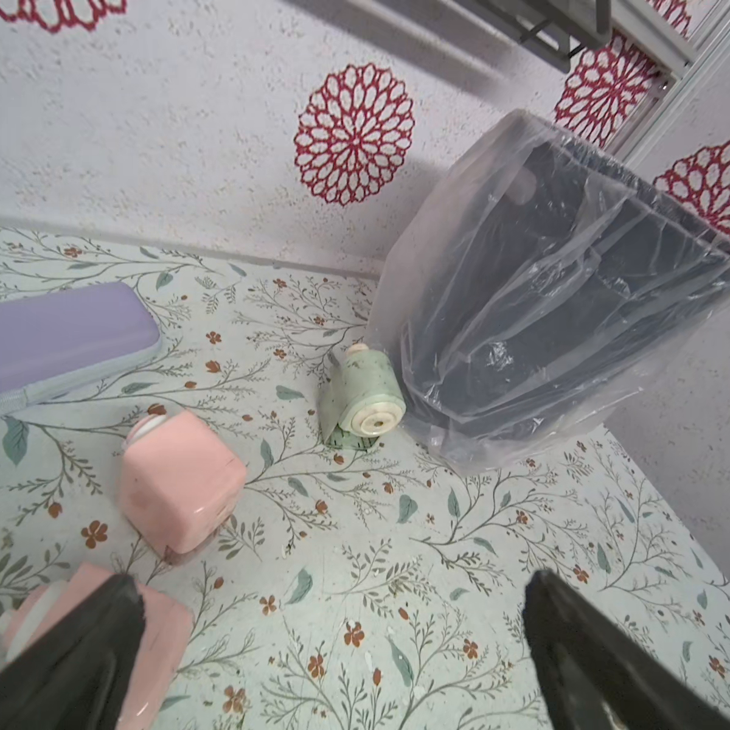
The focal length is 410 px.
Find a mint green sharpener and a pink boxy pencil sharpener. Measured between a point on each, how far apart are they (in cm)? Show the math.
Mint green sharpener: pixel (363, 399), depth: about 35.5 cm
Pink boxy pencil sharpener: pixel (182, 487), depth: about 24.0 cm
Gap across the image: about 11.8 cm
Depth gap = 35.5 - 24.0 = 11.5 cm
Distance = sqrt(gap across the image^2 + depth gap^2) = sqrt(11.8^2 + 11.5^2) = 16.5 cm
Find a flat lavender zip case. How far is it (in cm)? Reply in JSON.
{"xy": [20, 341], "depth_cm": 29.4}
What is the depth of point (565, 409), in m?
0.351
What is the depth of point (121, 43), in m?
0.388
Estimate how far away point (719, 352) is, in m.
0.578
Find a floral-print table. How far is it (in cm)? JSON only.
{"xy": [419, 601], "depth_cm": 33.2}
